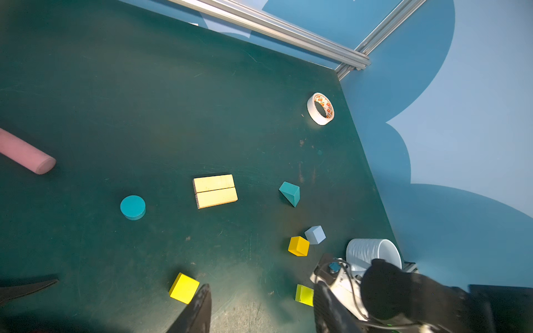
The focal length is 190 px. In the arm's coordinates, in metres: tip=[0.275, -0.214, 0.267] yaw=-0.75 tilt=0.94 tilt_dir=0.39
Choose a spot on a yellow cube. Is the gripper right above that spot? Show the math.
Yellow cube: at (184, 288)
Where the gripper would land: (183, 271)
Error right in the image ≈ -0.001 m
Error up in the image ≈ -0.020 m
Image right, in the arm's axes = (cos(yaw), sin(yaw)) = (cos(-0.75), sin(-0.75)) = (0.732, -0.682)
Image up, in the arm's axes = (-sin(yaw), cos(yaw)) = (0.682, 0.732)
Move = error right * image right + error up * image up = -0.001 * (0.732, -0.682) + (-0.020) * (0.682, 0.732) = (-0.014, -0.014) m
New position = tip + move = (0.275, -0.214) + (-0.014, -0.014) = (0.261, -0.228) m
Length of the move = sqrt((-0.014)^2 + (-0.014)^2) = 0.01980 m
Lined up (within 0.02 m)? 0.01980 < 0.02, so yes
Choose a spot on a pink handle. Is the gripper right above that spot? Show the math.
Pink handle: at (43, 161)
Where the gripper would land: (183, 271)
Error right in the image ≈ -0.189 m
Error up in the image ≈ 0.129 m
Image right, in the arm's axes = (cos(yaw), sin(yaw)) = (cos(-0.75), sin(-0.75)) = (0.732, -0.682)
Image up, in the arm's axes = (-sin(yaw), cos(yaw)) = (0.682, 0.732)
Move = error right * image right + error up * image up = -0.189 * (0.732, -0.682) + 0.129 * (0.682, 0.732) = (-0.050, 0.223) m
New position = tip + move = (0.275, -0.214) + (-0.050, 0.223) = (0.225, 0.009) m
Length of the move = sqrt((-0.050)^2 + 0.223^2) = 0.229 m
Lined up (within 0.02 m)? 0.229 >= 0.02, so no
